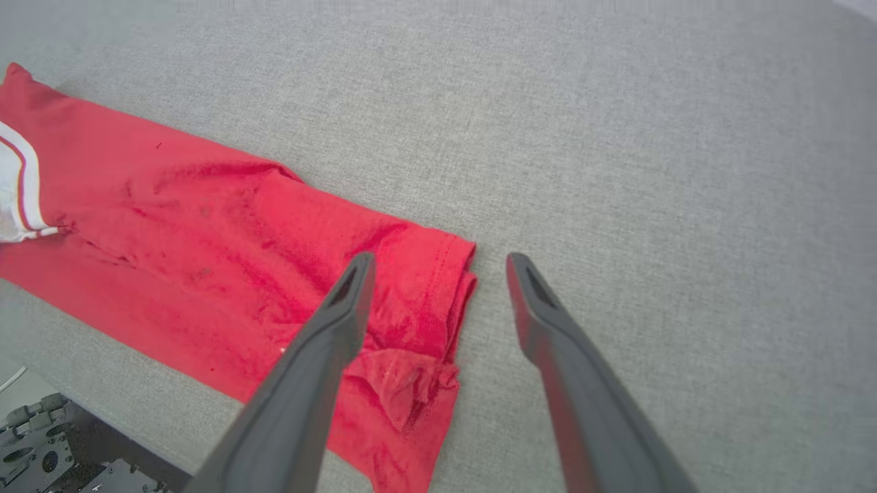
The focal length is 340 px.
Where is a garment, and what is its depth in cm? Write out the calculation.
Pixel: (187, 248)
Endpoints: (179, 370), (266, 159)
Size in pixels = sqrt((266 - 179)^2 + (370 - 159)^2) = 228 px
Real size: about 14.2 cm
Distance = focal length * real size / size in pixels = 340 * 14.2 / 228 = 21.2 cm
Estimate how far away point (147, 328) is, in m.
0.205
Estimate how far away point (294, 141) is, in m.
0.239
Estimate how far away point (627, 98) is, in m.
0.228
